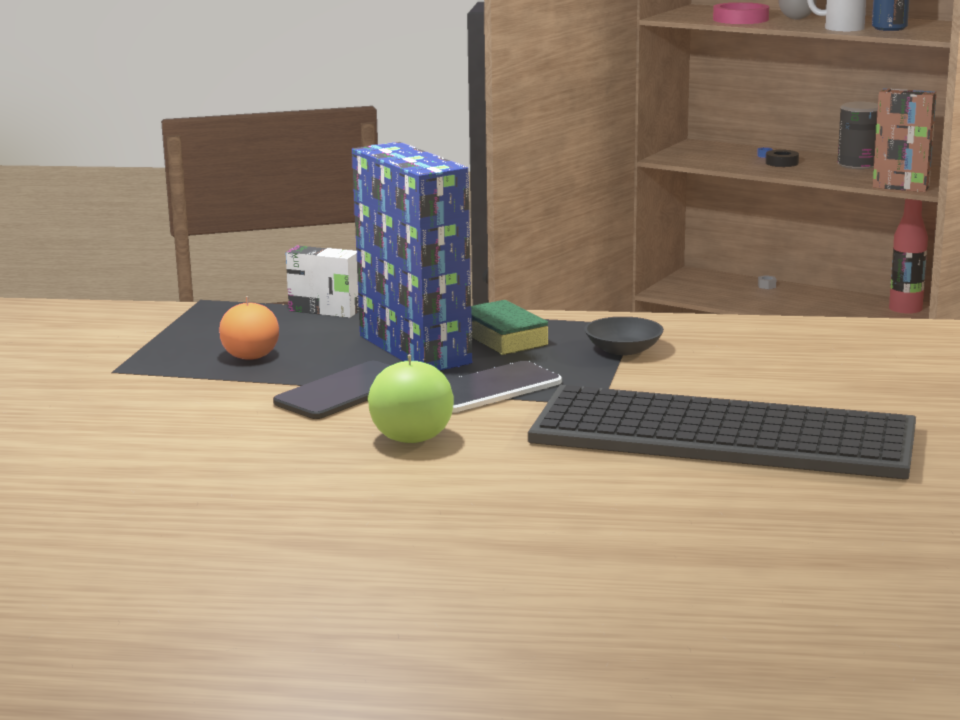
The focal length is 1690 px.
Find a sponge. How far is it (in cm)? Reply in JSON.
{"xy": [507, 327], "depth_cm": 186.3}
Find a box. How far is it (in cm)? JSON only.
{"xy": [322, 281], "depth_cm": 199.3}
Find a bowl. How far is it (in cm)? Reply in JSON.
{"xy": [624, 334], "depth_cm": 190.1}
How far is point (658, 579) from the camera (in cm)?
136.0
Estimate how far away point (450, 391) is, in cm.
162.4
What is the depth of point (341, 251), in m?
2.00
